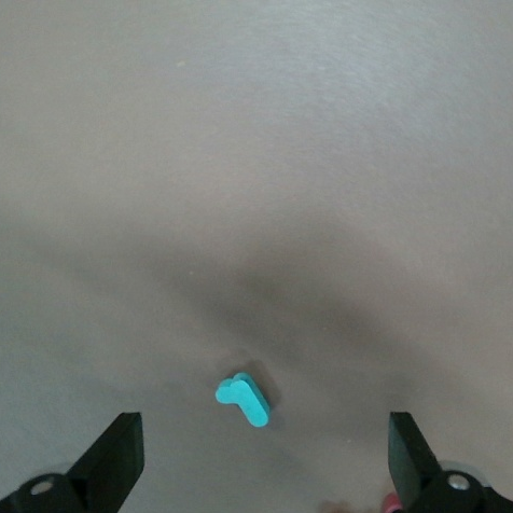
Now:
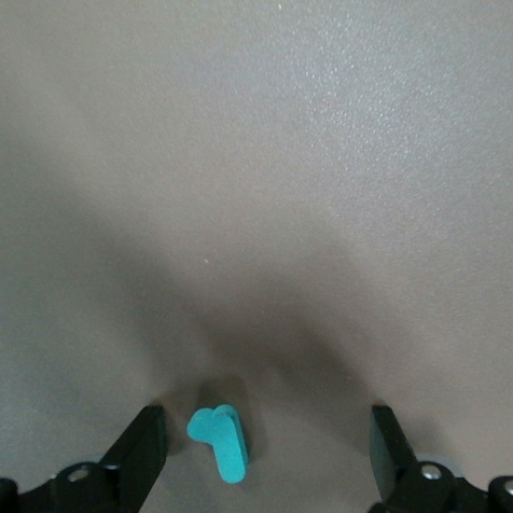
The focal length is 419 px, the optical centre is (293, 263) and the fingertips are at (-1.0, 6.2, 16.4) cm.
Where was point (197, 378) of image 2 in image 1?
[214, 357]
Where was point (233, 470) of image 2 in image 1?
[258, 417]
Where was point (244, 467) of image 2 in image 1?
[266, 414]
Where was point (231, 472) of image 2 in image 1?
[257, 419]
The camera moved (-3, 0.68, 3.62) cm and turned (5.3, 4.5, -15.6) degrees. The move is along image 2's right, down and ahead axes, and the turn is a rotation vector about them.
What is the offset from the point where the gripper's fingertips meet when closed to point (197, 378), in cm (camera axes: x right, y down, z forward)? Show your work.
Same point in image 1: (214, 357)
Lens distortion: small
Corrected for the turn = (214, 357) rotated by (-5.3, -4.5, 15.6) degrees = (148, 370)
Shift in x = 148 − 197 = -49 px
Pixels from centre = 148 − 293 = -145 px
Depth = (focal length × move right − pixels from centre × move ahead) ÷ shift = (419 × (-3) − (-145) × 3.62) ÷ (-49) = (-1257 − (-524.9)) ÷ (-49) = -732.1 ÷ (-49) = 14.9 cm
Right of the camera = (x − centre x) × depth ÷ focal length = (197 − 293) × 14.9 ÷ 419 = -3.4 cm
Down from the camera = (y − centre y) × depth ÷ focal length = (378 − 263) × 14.9 ÷ 419 = 4.1 cm
Offset = (right, down, depth) − fingertips = (-3.4, 4.1, 14.9) − (-1.0, 6.2, 16.4) = (-2.4, -2.1, -1.5) cm
Between the fingers? no
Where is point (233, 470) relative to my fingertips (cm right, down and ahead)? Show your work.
Same point in image 1: (258, 417)
Lens distortion: small
Corrected for the turn = (258, 417) rotated by (-5.3, -4.5, 15.6) degrees = (175, 444)
Shift in x = 175 − 233 = -58 px
Pixels from centre = 175 − 293 = -118 px
Depth = (focal length × move right − pixels from centre × move ahead) ÷ shift = (419 × (-3) − (-118) × 3.62) ÷ (-58) = (-1257 − (-427.16)) ÷ (-58) = -829.84 ÷ (-58) = 14.3 cm
Right of the camera = (x − centre x) × depth ÷ focal length = (233 − 293) × 14.3 ÷ 419 = -2.0 cm
Down from the camera = (y − centre y) × depth ÷ focal length = (470 − 263) × 14.3 ÷ 419 = 7.1 cm
Offset = (right, down, depth) − fingertips = (-2.0, 7.1, 14.3) − (-1.0, 6.2, 16.4) = (-1.0, 0.9, -2.1) cm
Between the fingers? yes
